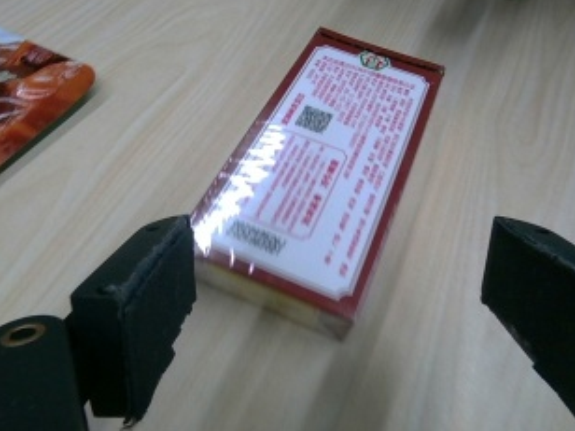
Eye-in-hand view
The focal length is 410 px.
Which sits further from the lens, the spot at pixel (499,208) or the spot at pixel (109,347)? Tell me briefly. Answer: The spot at pixel (499,208), by depth.
The spot at pixel (512,211) vs the spot at pixel (172,273): how much deeper into the scene is the first? Tell me briefly. Answer: 7.8 cm more distance.
I want to know how far the spot at pixel (476,375) is from the camera. Answer in a sentence. Answer: It's 12.8 cm away.
how far away is the spot at pixel (476,375) from the spot at pixel (109,347)
Answer in a sentence. Answer: That's roughly 11.3 cm.
